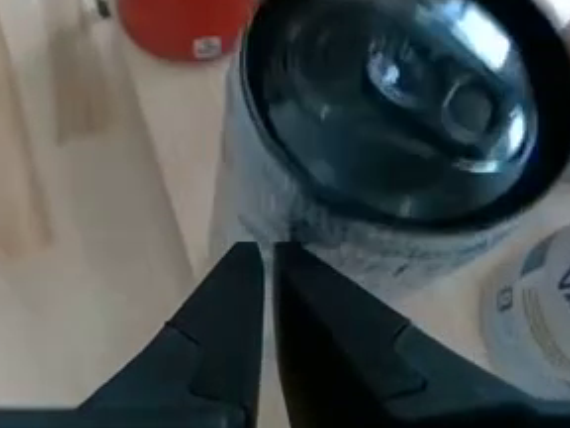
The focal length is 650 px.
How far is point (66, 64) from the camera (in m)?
0.33
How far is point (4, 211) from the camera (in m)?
0.30
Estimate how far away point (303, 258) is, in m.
0.10
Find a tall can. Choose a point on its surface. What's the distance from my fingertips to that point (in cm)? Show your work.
Where the fingertips would meet: pixel (281, 275), depth ≈ 10.9 cm
Tall can: pixel (400, 137), depth ≈ 10.1 cm
Ahead = object depth - fingertip depth = 10.1 - 10.9 = -0.8 cm
Right of the fingertips ≈ 1.8 cm
Down from the fingertips ≈ -2.3 cm
Total distance = √(ahead² + right² + down²) = √((-0.8)² + 1.8² + (-2.3)²) = 3.0 cm
